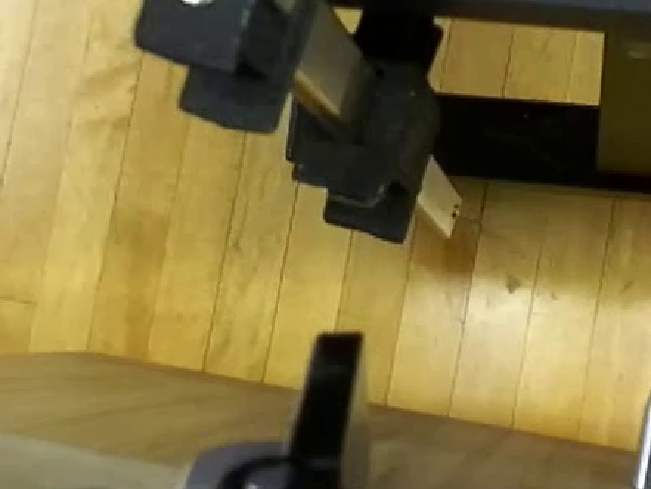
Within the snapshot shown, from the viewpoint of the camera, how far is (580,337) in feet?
3.110

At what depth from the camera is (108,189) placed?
105.9cm

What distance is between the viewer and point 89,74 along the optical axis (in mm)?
1077

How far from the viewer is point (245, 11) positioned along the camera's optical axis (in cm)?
18.0

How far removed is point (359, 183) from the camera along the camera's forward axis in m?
0.262

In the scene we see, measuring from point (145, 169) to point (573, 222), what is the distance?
406mm

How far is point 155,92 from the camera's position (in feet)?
3.481

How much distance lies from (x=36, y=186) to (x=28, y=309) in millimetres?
117

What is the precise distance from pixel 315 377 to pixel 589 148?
774 mm

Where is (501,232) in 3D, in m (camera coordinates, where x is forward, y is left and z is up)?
(0.975, -0.161, 0.011)

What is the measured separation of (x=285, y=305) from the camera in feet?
3.309

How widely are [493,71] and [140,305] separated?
39.2 centimetres

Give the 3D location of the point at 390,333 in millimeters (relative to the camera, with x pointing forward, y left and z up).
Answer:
(985, -60, -81)

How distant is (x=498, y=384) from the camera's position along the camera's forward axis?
0.959m

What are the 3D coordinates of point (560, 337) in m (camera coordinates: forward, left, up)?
(0.952, -0.211, -0.083)

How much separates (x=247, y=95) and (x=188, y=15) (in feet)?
0.076

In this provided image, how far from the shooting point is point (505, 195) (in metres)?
0.978
